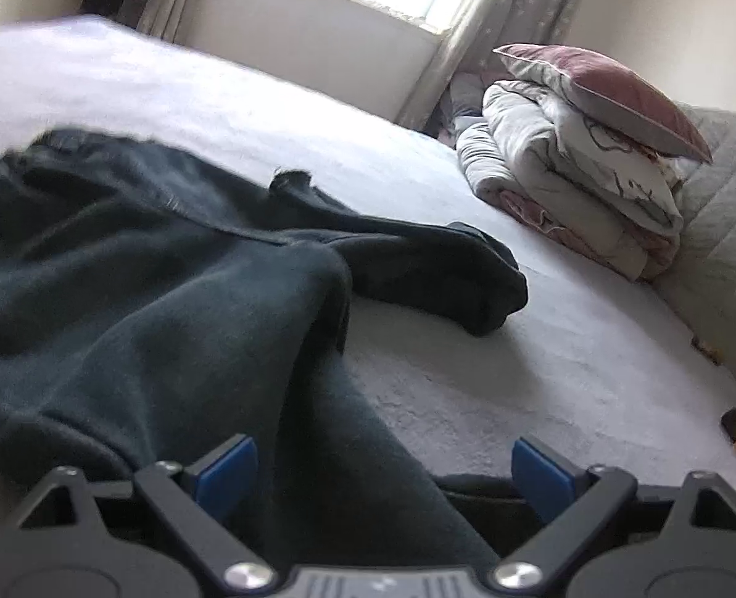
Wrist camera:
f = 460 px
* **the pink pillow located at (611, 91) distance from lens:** 75 centimeters.
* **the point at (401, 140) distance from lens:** 121 centimeters.
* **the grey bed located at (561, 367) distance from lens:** 41 centimeters.
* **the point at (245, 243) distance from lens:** 27 centimeters.
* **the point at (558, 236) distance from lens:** 93 centimeters.
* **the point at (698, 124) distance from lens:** 110 centimeters.
